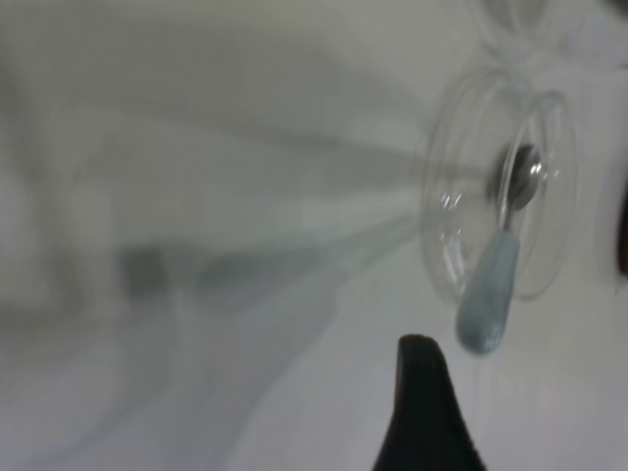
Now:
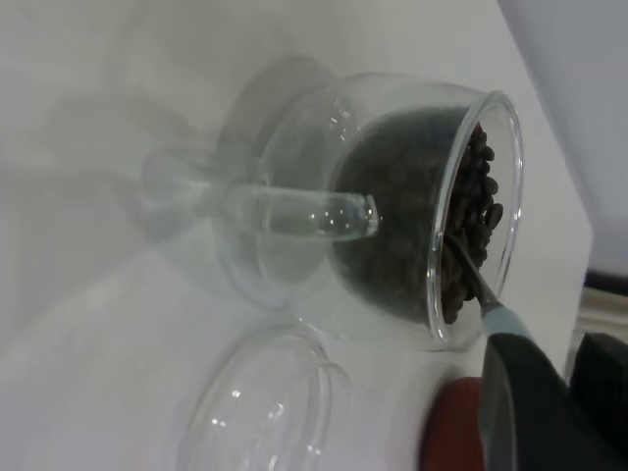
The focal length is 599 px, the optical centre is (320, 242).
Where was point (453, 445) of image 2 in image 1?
out of view
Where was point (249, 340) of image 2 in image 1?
[488, 94]
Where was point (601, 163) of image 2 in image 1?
out of view
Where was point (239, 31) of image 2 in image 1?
out of view
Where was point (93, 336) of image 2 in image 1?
[377, 65]
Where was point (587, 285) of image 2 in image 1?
out of view
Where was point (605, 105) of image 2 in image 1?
out of view
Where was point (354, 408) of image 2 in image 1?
[569, 186]
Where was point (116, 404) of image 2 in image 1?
[398, 144]
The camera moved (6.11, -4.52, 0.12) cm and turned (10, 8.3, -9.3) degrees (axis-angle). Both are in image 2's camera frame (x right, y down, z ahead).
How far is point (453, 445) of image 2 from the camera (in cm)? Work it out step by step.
In image 1: out of view, so can't triangulate
Depth: about 39.7 cm
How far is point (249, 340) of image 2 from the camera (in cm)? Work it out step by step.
In image 1: (488, 94)
Lens distortion: small
Without the rotation = (488, 94) rotated by (-10, -8.3, 9.3) degrees = (407, 224)
Shift in x = 407 - 249 = 158 px
Pixels from centre = 407 - 320 = 87 px
Depth = (focal length * move right - pixels from centre * move ahead) / shift = (599 * 6.11 - 87 * 0.12) / 158 = (3659.89 - 10.44) / 158 = 3649.45 / 158 = 23.1 cm
